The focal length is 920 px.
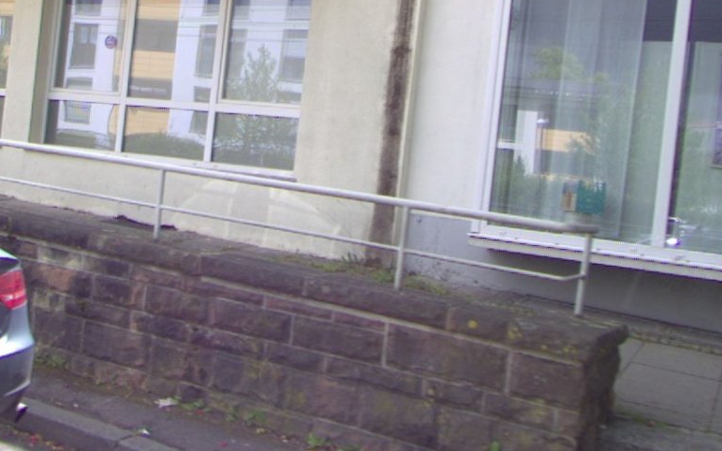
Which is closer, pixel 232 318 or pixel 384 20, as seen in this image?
pixel 232 318

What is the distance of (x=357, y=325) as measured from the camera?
461 centimetres

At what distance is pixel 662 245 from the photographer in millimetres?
7068

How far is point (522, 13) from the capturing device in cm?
788

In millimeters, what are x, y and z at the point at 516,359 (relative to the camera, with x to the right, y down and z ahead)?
(682, 577, 4331)

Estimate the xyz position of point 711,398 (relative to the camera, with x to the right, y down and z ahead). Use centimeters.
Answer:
(193, 92, 556)

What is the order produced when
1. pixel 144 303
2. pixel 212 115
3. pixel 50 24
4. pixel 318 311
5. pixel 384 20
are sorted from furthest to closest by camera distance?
pixel 50 24 > pixel 212 115 > pixel 384 20 > pixel 144 303 > pixel 318 311

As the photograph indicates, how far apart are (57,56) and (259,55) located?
2.59 metres

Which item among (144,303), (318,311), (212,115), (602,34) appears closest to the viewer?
(318,311)

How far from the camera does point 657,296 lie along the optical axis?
7591 mm

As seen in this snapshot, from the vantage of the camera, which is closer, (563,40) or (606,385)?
(606,385)

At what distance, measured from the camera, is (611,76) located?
7.70m

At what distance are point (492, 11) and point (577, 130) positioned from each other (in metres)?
1.22

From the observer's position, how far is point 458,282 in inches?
321

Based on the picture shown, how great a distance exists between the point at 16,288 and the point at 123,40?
6.20m

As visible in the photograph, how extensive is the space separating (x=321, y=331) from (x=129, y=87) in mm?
5737

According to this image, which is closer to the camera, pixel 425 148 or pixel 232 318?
pixel 232 318

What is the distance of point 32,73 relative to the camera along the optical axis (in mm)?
9863

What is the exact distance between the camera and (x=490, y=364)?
4.34 m

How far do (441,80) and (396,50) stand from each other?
458 mm

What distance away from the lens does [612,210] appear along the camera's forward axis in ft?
25.3

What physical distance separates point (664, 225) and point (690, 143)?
0.80 meters

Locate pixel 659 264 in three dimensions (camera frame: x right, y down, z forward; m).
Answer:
(2.12, 0.26, 7.08)
